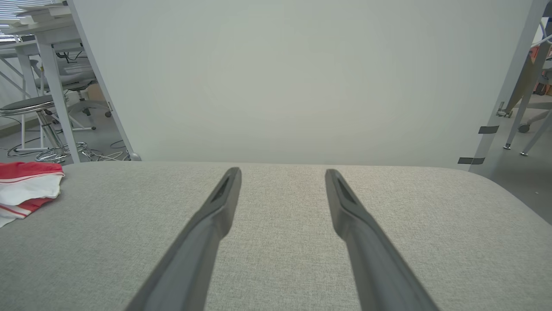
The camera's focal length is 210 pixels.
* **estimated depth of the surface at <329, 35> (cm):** 51.3
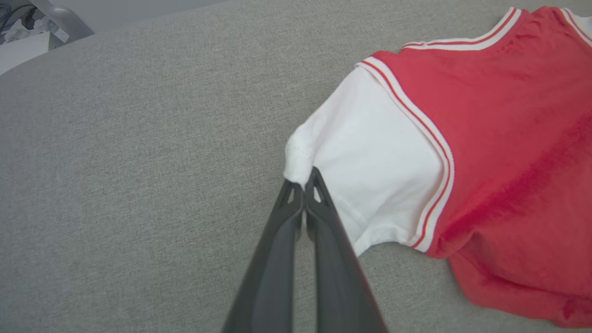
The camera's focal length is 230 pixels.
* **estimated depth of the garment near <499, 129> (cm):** 19.6
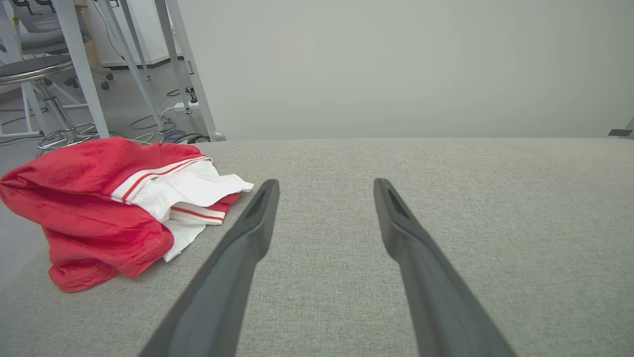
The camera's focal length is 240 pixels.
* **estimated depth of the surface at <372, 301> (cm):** 21.2
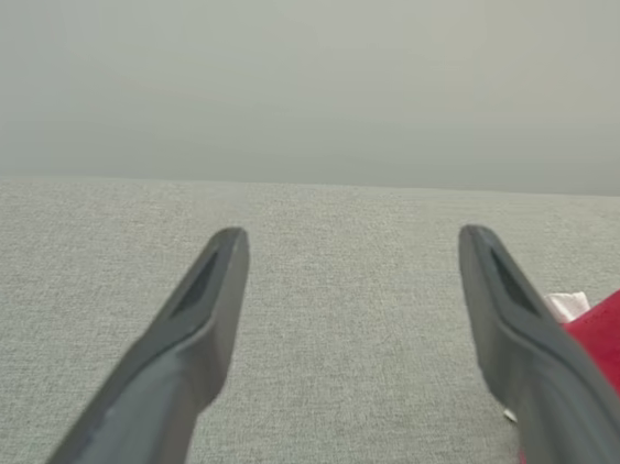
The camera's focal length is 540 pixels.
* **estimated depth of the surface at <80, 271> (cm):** 33.3
